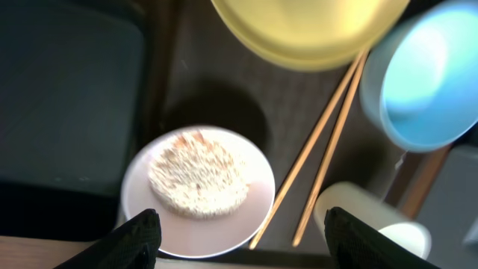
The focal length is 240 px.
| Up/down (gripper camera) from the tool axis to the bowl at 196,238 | down |
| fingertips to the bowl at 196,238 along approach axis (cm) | 9 |
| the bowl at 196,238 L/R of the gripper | left |
